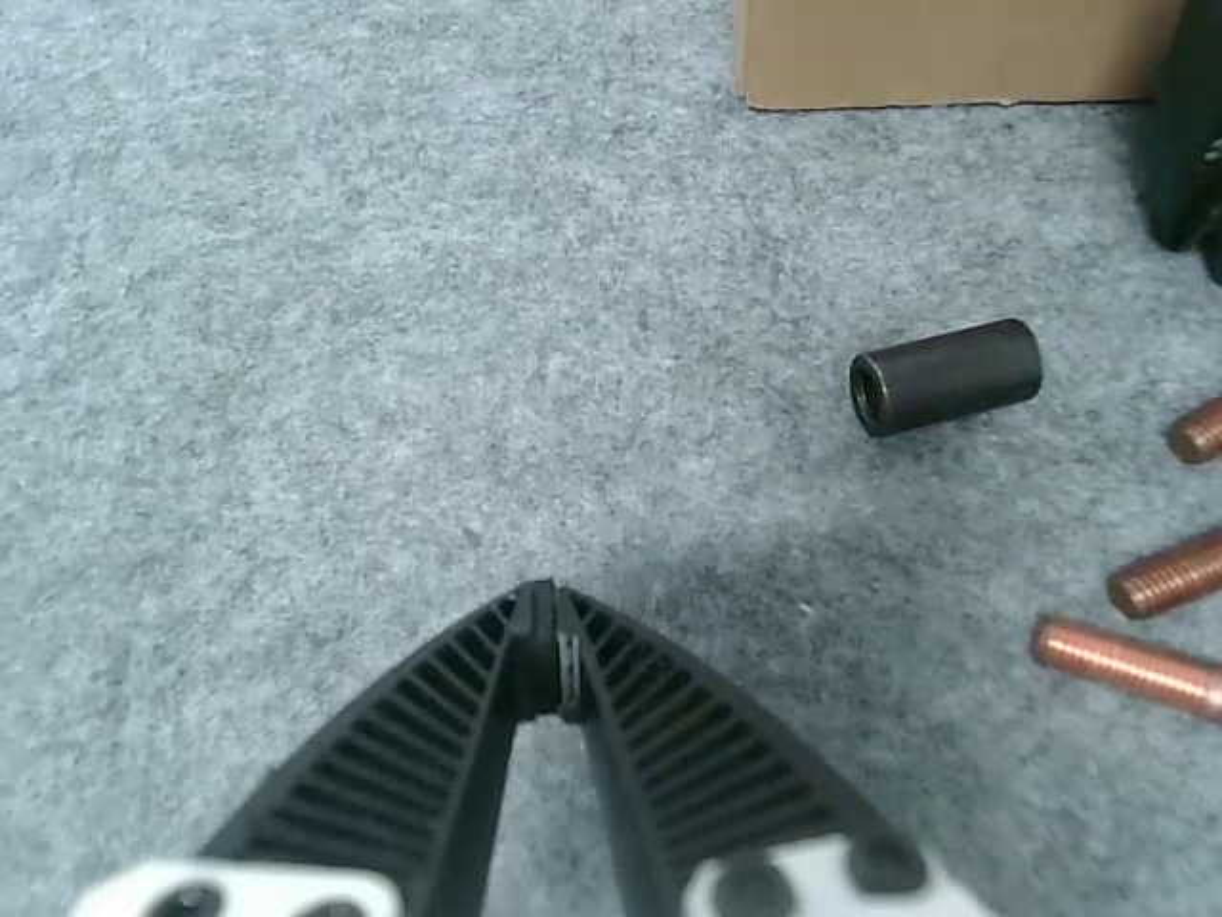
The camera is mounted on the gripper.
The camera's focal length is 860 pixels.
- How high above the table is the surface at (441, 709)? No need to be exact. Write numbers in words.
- three inches
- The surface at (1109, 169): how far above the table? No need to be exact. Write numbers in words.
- zero inches
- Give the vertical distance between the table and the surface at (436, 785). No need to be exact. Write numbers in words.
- three inches
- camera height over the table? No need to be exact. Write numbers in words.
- seven inches
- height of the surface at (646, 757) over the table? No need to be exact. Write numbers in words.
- three inches
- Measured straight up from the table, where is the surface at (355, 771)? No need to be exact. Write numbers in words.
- three inches
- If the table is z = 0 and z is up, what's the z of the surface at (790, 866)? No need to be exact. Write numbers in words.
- three inches
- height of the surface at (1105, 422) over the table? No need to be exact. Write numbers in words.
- zero inches
